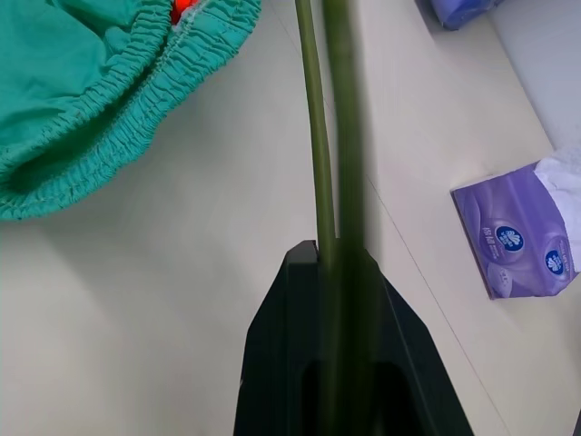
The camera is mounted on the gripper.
how far between the spot at (x=505, y=175) and the spot at (x=20, y=286)
Answer in mm. A rough figure will do. Number only.
377

Is it the spot at (x=402, y=320) or the spot at (x=505, y=175) that's farther from the camera?
spot at (x=505, y=175)

Where along the depth axis is the spot at (x=99, y=391), counting from the camera? Answer in mm. A rough figure will do. Number only.
166

What's the z-distance of the spot at (x=133, y=338) from the camera? Answer in mm. A rough figure will do. Number only.
179

How far away does the spot at (x=526, y=133) sit from the point where this was shot? Answer in mm. A rough figure will do. Number only.
519

How much distance separates the camera from the spot at (x=20, y=286)? Answer in mm. A rough figure will do. Number only.
158

i need the depth for the spot at (x=403, y=122)
Answer in mm. A rough figure will do. Number only.
356

The spot at (x=526, y=133) from the spot at (x=99, y=391), distance? Answer in mm. A rough figure will do. Number only.
598

